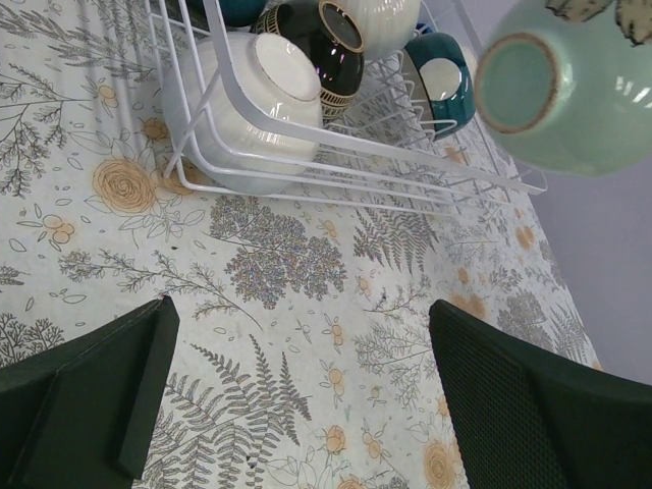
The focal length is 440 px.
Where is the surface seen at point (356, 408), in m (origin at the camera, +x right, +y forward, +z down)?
(0.022, 0.329, 0.123)

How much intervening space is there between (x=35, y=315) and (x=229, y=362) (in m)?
0.112

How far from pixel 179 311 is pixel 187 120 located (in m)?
0.115

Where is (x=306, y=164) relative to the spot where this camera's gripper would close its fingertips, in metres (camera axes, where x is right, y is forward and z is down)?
(-0.004, 0.125, -0.070)

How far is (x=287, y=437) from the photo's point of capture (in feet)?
0.916

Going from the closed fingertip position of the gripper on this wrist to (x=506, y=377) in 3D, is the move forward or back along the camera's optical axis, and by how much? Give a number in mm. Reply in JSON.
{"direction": "back", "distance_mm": 57}

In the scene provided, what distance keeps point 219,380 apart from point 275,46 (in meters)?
0.213

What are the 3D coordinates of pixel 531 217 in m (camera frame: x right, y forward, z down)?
(0.353, 0.770, -0.046)

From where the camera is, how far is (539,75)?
9.05 inches

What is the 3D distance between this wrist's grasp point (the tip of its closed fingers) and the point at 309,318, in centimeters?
18.7

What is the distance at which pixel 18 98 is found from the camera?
0.246 meters

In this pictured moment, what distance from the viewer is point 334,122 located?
464 millimetres

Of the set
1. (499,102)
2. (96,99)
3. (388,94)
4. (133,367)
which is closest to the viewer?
(133,367)

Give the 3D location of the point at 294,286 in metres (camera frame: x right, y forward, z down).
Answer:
(-0.024, 0.336, 0.033)

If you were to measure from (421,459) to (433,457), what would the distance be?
17 mm

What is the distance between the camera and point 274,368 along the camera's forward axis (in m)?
0.293

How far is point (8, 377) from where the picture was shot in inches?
3.03

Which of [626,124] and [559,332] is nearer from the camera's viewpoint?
[626,124]

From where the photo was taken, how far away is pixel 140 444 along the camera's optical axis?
4.51 inches

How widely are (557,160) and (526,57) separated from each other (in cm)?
6.0

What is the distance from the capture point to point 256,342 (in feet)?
0.957

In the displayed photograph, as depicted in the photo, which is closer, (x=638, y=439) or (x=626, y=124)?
(x=638, y=439)

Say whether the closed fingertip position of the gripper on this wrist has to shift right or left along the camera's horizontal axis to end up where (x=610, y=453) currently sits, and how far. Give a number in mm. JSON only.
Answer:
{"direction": "right", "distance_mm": 49}

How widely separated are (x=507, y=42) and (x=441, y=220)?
316 mm

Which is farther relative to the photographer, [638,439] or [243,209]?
[243,209]

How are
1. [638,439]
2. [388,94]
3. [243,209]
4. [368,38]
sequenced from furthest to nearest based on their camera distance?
[388,94], [368,38], [243,209], [638,439]

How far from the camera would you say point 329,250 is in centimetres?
38.0
